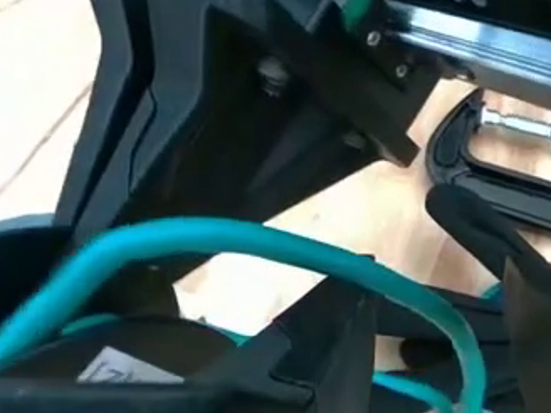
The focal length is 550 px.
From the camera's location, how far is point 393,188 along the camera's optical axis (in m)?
0.31

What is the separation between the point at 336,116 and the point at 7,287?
68mm

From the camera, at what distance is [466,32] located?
0.08 metres

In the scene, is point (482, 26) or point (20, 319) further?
point (20, 319)

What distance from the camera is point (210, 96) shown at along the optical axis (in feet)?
0.31

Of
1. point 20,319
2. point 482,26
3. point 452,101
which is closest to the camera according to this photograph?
point 482,26

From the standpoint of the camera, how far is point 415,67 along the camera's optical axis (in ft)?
0.31

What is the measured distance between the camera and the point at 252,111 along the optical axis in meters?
0.10

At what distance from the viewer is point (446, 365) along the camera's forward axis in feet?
0.71

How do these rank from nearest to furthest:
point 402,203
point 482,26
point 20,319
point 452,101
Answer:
point 482,26, point 20,319, point 402,203, point 452,101

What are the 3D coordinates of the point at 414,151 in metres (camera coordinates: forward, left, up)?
(0.112, -0.029, 0.012)

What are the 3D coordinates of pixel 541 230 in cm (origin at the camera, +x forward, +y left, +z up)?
(28.0, -14.7, -1.4)

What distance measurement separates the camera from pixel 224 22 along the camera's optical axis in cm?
8.8

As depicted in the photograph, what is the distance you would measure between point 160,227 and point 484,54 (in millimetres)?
60

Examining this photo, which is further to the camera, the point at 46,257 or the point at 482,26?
the point at 46,257

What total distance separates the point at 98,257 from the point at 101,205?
0.01m

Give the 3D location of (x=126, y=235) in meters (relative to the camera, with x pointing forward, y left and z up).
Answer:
(0.100, 0.025, -0.005)

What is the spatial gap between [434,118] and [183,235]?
0.900 ft

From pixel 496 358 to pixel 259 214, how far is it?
0.487 ft

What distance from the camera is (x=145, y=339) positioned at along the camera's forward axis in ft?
0.34

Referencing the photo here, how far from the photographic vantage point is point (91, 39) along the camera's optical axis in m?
0.41

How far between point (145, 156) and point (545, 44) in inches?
2.76
